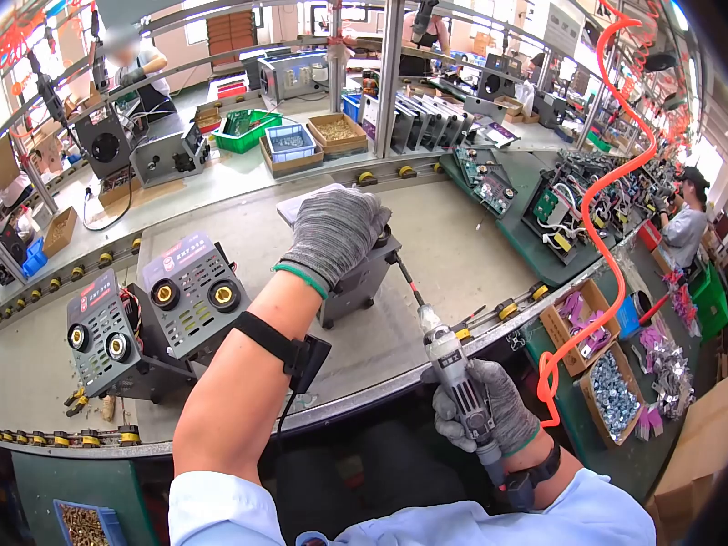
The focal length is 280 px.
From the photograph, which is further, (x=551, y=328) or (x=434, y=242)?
(x=434, y=242)

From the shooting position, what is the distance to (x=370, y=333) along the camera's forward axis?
0.51m

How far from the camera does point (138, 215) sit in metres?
0.66

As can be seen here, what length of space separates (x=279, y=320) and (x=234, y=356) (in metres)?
0.06

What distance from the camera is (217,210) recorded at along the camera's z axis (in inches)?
26.51

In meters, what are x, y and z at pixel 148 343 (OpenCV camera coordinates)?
(-0.311, 0.103, 0.307)

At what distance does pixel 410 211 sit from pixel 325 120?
18.31 inches

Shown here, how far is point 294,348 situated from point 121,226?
825 mm

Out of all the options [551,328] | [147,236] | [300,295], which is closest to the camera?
[300,295]

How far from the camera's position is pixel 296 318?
0.26 metres

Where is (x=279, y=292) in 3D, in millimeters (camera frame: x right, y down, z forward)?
(-83, 19, 265)

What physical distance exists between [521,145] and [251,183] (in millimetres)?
1175

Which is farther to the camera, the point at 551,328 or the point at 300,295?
the point at 551,328

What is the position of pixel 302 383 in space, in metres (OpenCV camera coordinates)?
(-0.069, 0.127, 0.297)

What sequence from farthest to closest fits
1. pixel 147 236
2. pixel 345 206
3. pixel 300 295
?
pixel 147 236 > pixel 345 206 > pixel 300 295

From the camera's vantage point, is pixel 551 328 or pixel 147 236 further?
pixel 147 236

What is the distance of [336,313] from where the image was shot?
510mm

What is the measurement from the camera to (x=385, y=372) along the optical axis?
1.530 ft

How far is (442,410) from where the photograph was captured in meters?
0.28

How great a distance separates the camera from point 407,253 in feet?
2.46

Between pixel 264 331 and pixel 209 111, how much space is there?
162.2 centimetres

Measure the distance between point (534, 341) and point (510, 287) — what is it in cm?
20.0

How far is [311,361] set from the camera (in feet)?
0.99
